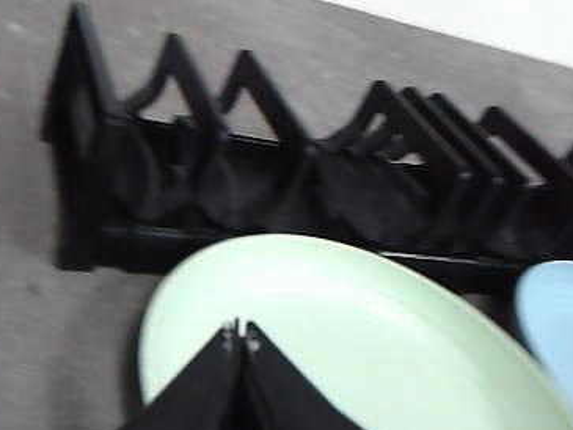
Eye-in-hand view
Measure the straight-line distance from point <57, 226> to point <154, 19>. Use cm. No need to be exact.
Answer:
31 centimeters.
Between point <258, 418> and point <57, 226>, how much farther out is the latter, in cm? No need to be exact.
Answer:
23 centimeters.
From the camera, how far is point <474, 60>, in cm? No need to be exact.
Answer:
90 centimeters.
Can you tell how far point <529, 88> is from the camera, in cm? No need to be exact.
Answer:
88 centimeters.
